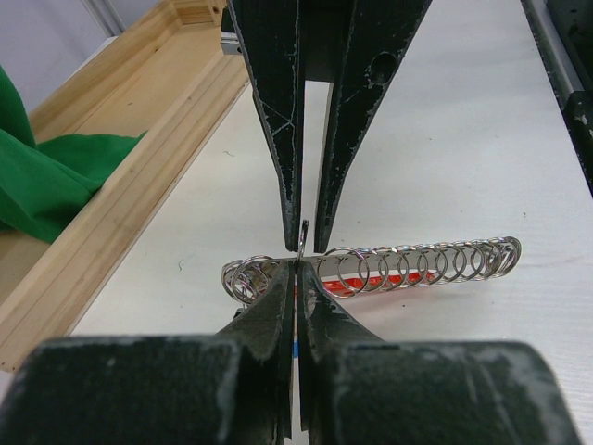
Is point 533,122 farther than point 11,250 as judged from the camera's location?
No

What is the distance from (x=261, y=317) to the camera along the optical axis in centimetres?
8.8

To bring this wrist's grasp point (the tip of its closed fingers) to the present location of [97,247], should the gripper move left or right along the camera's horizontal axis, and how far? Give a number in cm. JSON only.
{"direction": "left", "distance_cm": 16.5}

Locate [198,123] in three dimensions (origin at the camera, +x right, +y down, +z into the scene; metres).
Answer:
(-0.109, -0.104, 0.382)

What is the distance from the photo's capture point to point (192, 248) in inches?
12.07

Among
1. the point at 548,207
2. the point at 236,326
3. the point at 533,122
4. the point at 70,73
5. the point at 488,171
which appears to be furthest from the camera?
the point at 70,73

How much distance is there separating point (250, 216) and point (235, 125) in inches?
5.56

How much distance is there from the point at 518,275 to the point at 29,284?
0.331 m

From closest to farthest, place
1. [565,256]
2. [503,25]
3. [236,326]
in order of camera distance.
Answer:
[236,326], [565,256], [503,25]

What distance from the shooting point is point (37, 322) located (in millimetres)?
258

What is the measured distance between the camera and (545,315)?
209 millimetres

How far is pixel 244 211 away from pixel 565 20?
1.218 ft

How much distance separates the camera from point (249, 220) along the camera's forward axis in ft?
1.020

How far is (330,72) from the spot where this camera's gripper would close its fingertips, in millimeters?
82

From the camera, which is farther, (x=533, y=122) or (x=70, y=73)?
(x=70, y=73)

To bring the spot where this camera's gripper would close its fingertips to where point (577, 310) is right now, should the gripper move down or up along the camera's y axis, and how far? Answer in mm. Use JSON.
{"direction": "down", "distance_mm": 32}

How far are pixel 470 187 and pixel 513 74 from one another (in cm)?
15.5

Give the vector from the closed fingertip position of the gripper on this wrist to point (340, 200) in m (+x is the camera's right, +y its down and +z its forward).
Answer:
(0.034, -0.037, 0.151)

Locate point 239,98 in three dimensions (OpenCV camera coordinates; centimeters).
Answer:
(-7.6, -14.9, 43.7)

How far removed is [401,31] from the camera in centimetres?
9.9

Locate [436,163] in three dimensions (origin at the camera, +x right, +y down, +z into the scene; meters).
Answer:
(0.112, -0.048, 0.301)

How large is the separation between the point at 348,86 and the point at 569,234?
0.211m

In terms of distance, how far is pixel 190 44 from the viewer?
56.8 cm

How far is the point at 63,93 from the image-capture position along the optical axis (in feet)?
1.522

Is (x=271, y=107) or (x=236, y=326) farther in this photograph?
(x=271, y=107)

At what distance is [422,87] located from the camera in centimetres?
36.7

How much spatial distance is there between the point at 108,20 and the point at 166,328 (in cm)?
71.9
